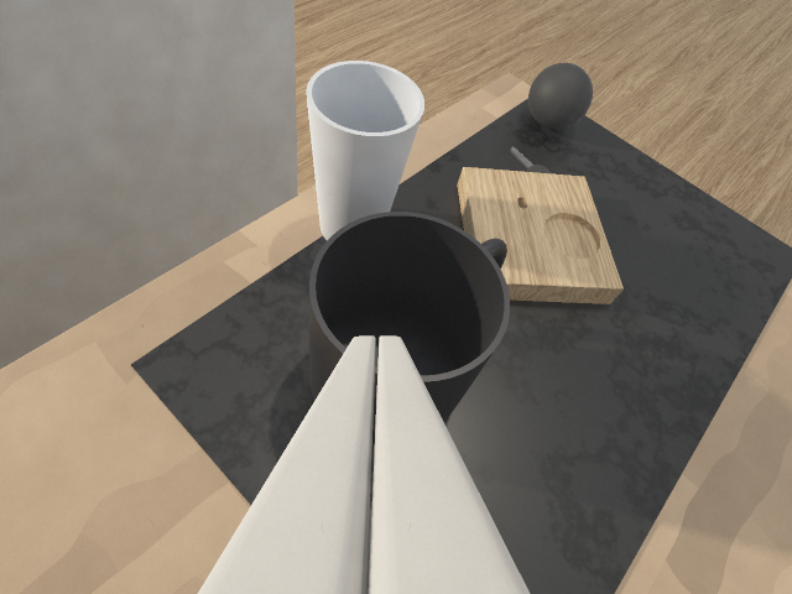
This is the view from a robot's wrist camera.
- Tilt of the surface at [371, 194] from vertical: 5°
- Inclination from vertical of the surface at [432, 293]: 0°
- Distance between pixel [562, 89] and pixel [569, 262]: 17.2 cm
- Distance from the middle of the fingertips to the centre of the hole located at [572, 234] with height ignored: 24.4 cm
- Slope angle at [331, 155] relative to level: 85°
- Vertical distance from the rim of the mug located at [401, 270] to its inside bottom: 9.5 cm
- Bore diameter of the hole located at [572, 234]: 4.4 cm
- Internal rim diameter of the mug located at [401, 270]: 9.0 cm
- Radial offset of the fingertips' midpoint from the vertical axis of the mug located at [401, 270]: 7.1 cm
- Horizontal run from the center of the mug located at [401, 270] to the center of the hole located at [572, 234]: 18.0 cm
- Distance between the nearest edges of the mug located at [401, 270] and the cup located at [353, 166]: 4.2 cm
